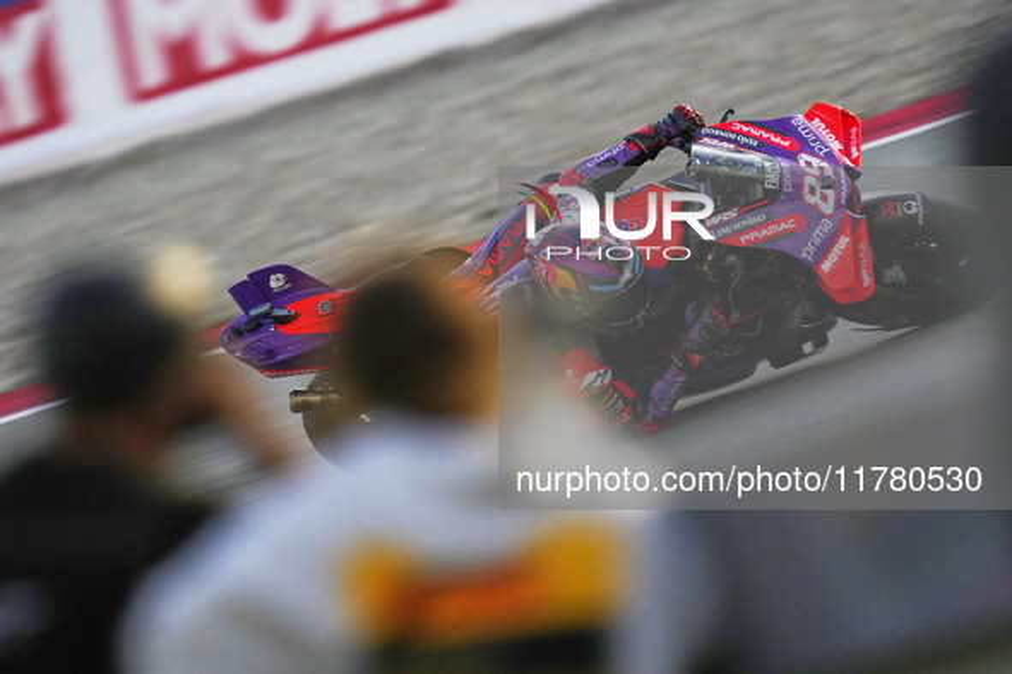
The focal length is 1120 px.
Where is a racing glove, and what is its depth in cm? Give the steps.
Pixel: (668, 132)
Opposite edges: (636, 144), (701, 118)
Span in the image = sqrt((701 - 636)^2 + (144 - 118)^2) = 70 px
Actual span ≈ 19.6 cm
Distance = focal length * actual span / span in the image = 1120 * 19.6 / 70 = 313.6 cm
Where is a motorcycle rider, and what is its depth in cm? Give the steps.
Pixel: (603, 286)
Opposite edges: (569, 170), (641, 430)
Span in the image = sqrt((641 - 569)^2 + (430 - 170)^2) = 270 px
Actual span ≈ 71.8 cm
Distance = focal length * actual span / span in the image = 1120 * 71.8 / 270 = 297.8 cm
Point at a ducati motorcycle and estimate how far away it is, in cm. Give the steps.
Pixel: (749, 260)
Opposite edges: (221, 342), (975, 219)
Span in the image = sqrt((975 - 221)^2 + (342 - 219)^2) = 764 px
Actual span ≈ 205.1 cm
Distance = focal length * actual span / span in the image = 1120 * 205.1 / 764 = 300.7 cm
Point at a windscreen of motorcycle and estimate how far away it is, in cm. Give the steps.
Pixel: (733, 175)
Opposite edges: (689, 163), (778, 187)
Span in the image = sqrt((778 - 689)^2 + (187 - 163)^2) = 92 px
Actual span ≈ 24.3 cm
Distance = focal length * actual span / span in the image = 1120 * 24.3 / 92 = 295.8 cm
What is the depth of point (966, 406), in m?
3.383
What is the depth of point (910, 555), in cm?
328.2
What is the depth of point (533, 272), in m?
2.973
